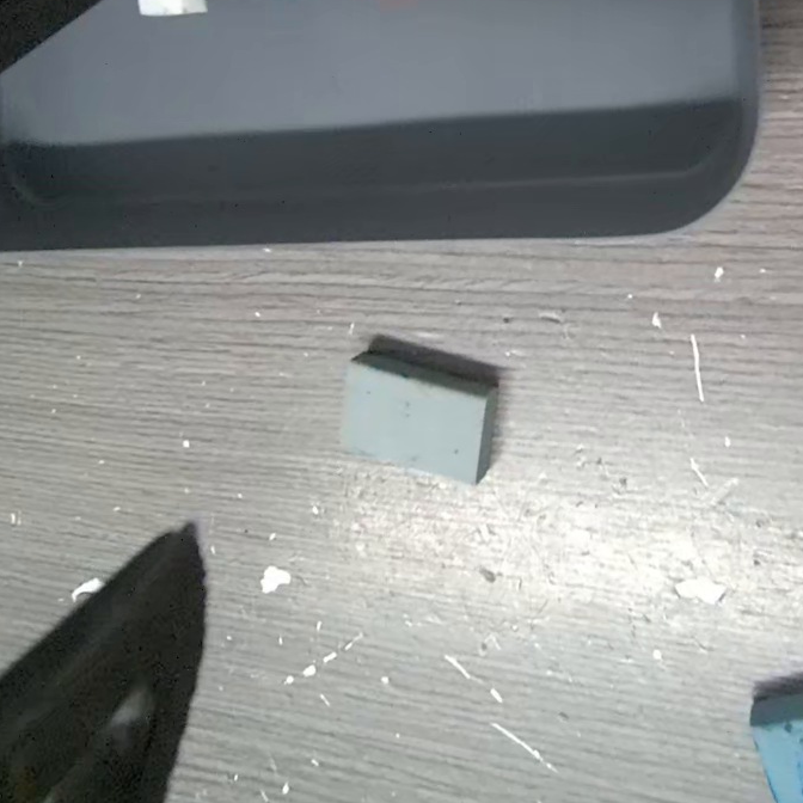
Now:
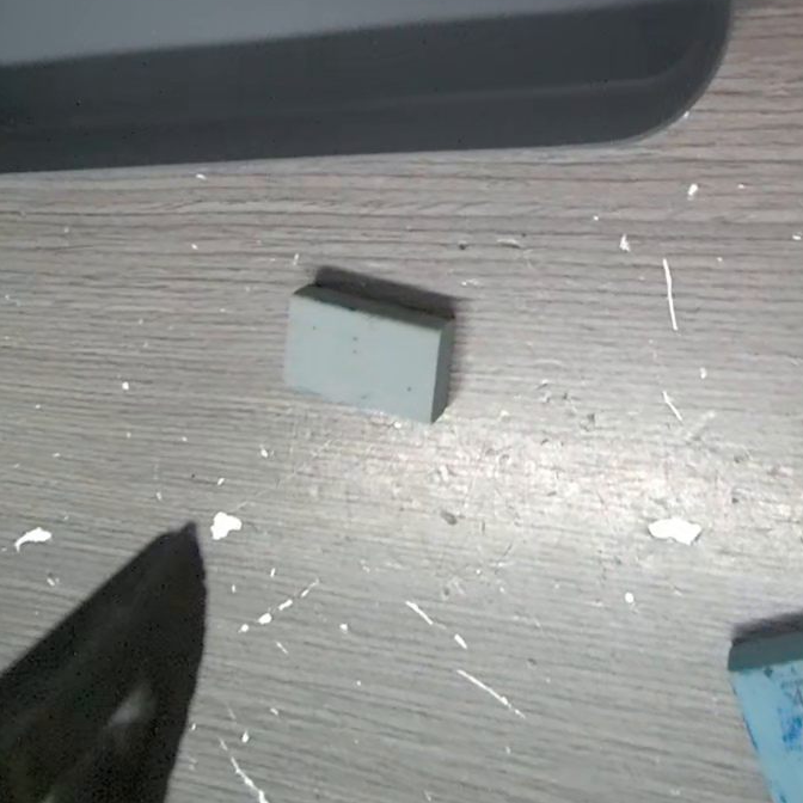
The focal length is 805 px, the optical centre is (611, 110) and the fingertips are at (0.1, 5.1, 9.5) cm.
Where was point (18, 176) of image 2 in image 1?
[98, 248]
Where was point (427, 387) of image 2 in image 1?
[473, 449]
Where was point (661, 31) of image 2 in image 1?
[692, 128]
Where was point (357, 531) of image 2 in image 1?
[401, 586]
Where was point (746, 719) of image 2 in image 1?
[767, 774]
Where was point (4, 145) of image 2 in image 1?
[87, 219]
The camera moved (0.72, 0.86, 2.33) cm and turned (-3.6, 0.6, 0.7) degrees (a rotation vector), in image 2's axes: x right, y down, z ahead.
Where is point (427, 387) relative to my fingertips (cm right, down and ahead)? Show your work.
Same point in image 1: (473, 449)
Lens distortion: small
Without the rotation = (473, 449) rotated by (3.6, -0.6, -0.7) degrees = (471, 393)
Shift in x = 471 - 427 = 44 px
Pixels from centre = 471 - 611 = -140 px
Depth = (focal length * move right - pixels from centre * move ahead) / shift = (805 * 0.72 - (-140) * 2.33) / 44 = (579.6 - (-326.2)) / 44 = 905.8 / 44 = 20.6 cm
Right of the camera: about -4.7 cm
Down from the camera: about 6.6 cm
From the fingertips = (right, down, depth) - fingertips = (-4.7, 6.6, 20.6) - (0.1, 5.1, 9.5) = (-4.8, 1.5, 11.1) cm
Would the fingertips close on that exact spot? no
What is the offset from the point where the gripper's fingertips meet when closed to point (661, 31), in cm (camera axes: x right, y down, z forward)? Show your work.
Same point in image 1: (692, 128)
Lens distortion: small, but non-square pixels can throw off triangulation
Depth: about 19.2 cm
Right of the camera: about 1.2 cm
Down from the camera: about -1.7 cm
From the fingertips = (right, down, depth) - fingertips = (1.2, -1.7, 19.2) - (0.1, 5.1, 9.5) = (1.1, -6.8, 9.7) cm
Would the fingertips close on that exact spot? no
